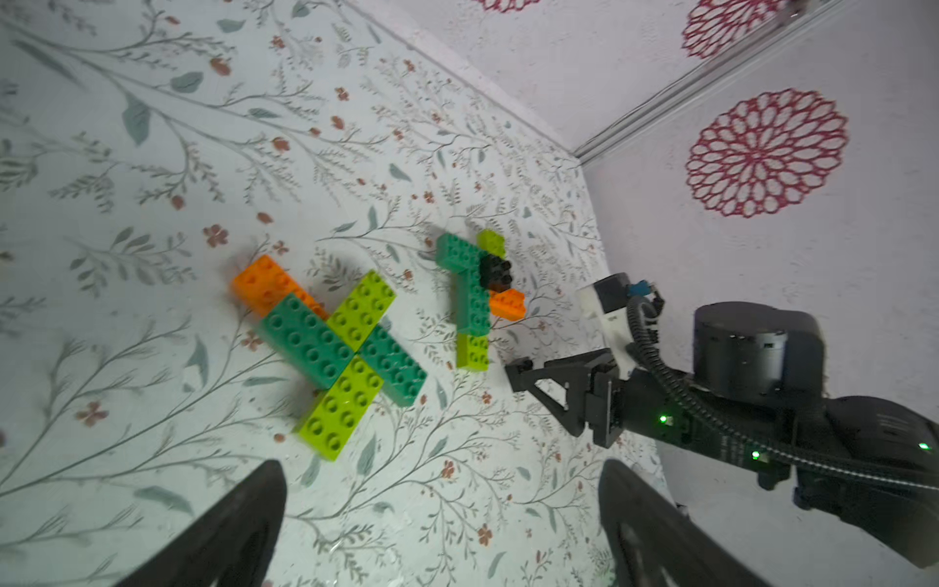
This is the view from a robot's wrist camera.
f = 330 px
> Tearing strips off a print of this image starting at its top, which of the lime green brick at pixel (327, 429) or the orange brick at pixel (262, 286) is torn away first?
The orange brick
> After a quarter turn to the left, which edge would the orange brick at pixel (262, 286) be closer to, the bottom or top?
Bottom
